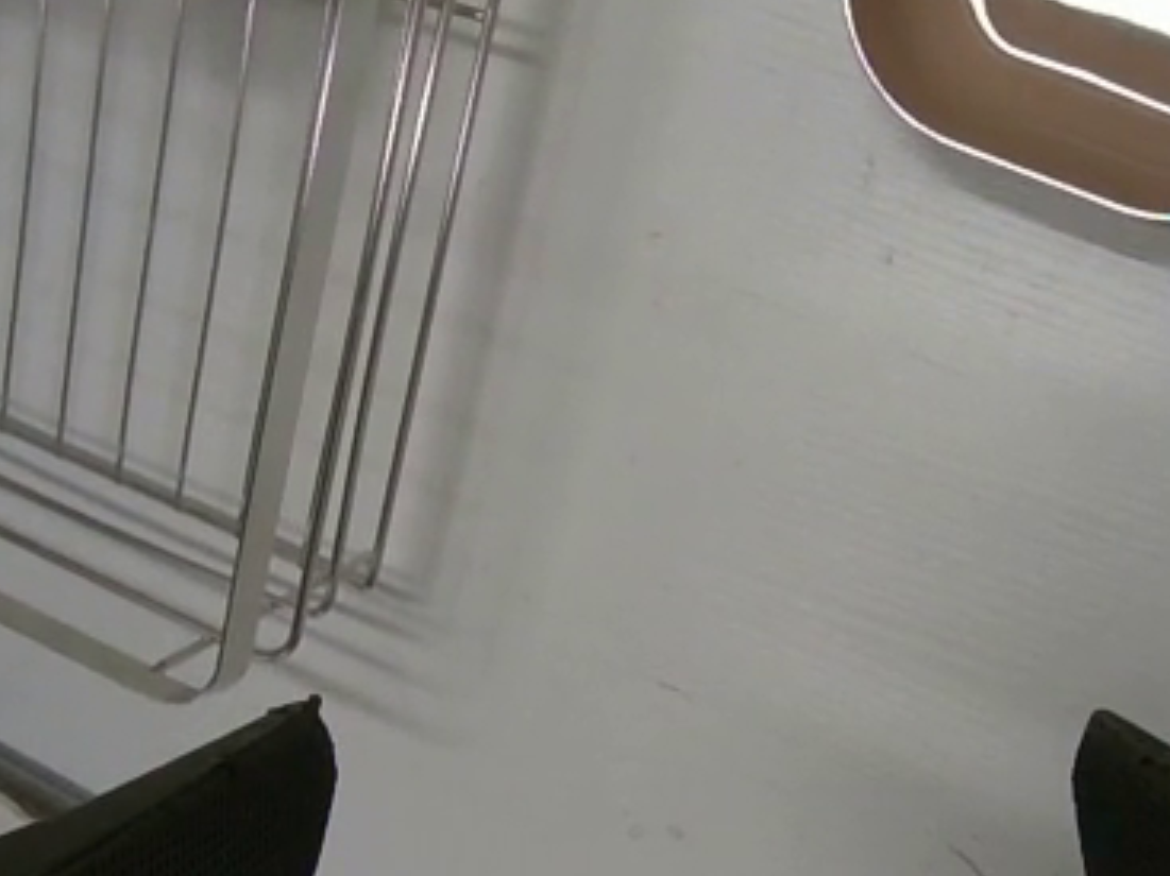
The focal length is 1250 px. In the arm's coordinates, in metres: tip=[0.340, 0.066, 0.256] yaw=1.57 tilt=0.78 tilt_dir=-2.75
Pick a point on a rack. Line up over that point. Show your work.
Rack: at (97, 243)
Where the gripper would land: (1020, 517)
Gap right in the picture ≈ -0.357 m
Gap up in the picture ≈ 0.089 m
Picture right, in the arm's axes = (cos(yaw), sin(yaw)) = (cos(1.57), sin(1.57)) = (0.001, 1.000)
Picture up, in the arm's axes = (-sin(yaw), cos(yaw)) = (-1.000, 0.001)
Move = gap right · picture right + gap up · picture up = -0.357 · (0.001, 1.000) + 0.089 · (-1.000, 0.001) = (-0.089, -0.357) m
Goal = tip + move = (0.340, 0.066) + (-0.089, -0.357) = (0.251, -0.291) m
Distance to move = √((-0.089)² + (-0.357)²) = 0.368 m
Lined up to begin with (within 0.02 m)? 0.368 ≥ 0.02, so no
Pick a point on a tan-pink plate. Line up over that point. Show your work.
Tan-pink plate: at (1152, 11)
Where the gripper would land: (1020, 517)
Gap right in the picture ≈ 0.030 m
Gap up in the picture ≈ 0.140 m
Picture right, in the arm's axes = (cos(yaw), sin(yaw)) = (cos(1.57), sin(1.57)) = (0.001, 1.000)
Picture up, in the arm's axes = (-sin(yaw), cos(yaw)) = (-1.000, 0.001)
Move = gap right · picture right + gap up · picture up = 0.030 · (0.001, 1.000) + 0.140 · (-1.000, 0.001) = (-0.140, 0.030) m
Goal = tip + move = (0.340, 0.066) + (-0.140, 0.030) = (0.200, 0.096) m
Distance to move = √((-0.140)² + 0.030²) = 0.143 m
Lined up to begin with (within 0.02 m)? 0.143 ≥ 0.02, so no
